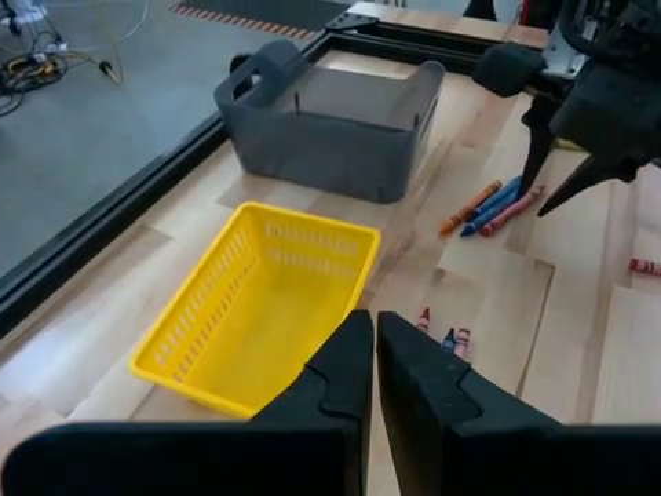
Depth of the surface at (64,26) from the viewer in m? Tell me briefly.

2.93 m.

depth of the surface at (274,28)
(in m) Tell me briefly.

Looks like 2.74 m.

what depth is the surface at (141,130) at
(in m) Tell me briefly.

Maybe 2.07 m.

Of the two, the surface at (25,148) and the surface at (153,24), which is closest to the camera? Tell me briefly.

The surface at (25,148) is nearer.

What depth does the camera see the surface at (333,256) at in m? Tell me briefly.

The camera is 0.34 m from the surface at (333,256).

